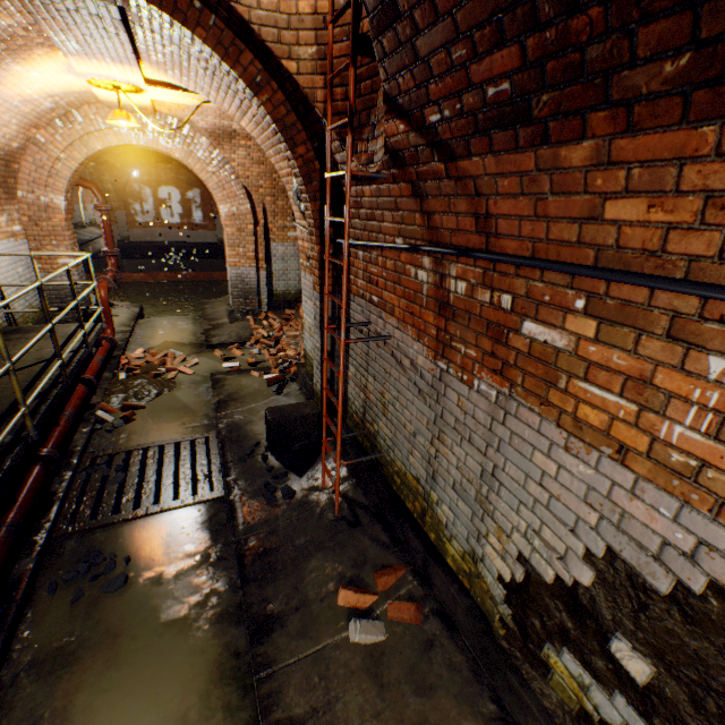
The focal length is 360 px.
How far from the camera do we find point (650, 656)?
1.49 meters

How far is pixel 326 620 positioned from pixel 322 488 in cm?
134

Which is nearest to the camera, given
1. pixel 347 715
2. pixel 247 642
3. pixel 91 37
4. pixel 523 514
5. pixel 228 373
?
pixel 523 514

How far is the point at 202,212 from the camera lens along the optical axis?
70.2ft

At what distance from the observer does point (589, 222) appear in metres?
1.41

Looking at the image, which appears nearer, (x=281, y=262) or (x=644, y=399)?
(x=644, y=399)

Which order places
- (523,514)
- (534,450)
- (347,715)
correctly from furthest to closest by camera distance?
1. (347,715)
2. (523,514)
3. (534,450)

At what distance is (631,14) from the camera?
1.02m

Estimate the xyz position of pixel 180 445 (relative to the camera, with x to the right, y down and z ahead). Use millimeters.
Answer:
(-2557, 1171, 5098)

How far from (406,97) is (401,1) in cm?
42

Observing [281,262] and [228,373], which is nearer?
[228,373]

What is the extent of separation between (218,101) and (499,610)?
646 centimetres

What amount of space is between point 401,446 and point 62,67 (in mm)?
6907

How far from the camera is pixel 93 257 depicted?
1905 cm

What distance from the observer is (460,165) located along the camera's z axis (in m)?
1.92

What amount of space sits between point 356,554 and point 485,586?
126 centimetres

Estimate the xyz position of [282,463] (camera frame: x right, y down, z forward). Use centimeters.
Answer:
(-100, 127, 453)

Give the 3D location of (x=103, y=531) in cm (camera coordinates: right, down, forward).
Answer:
(-267, 174, 373)

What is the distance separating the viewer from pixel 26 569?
319 cm

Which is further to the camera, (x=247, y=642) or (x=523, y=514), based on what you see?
(x=247, y=642)

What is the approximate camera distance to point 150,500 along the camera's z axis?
4.12 meters

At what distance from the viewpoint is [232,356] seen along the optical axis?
807cm

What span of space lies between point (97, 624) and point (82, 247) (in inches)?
1093
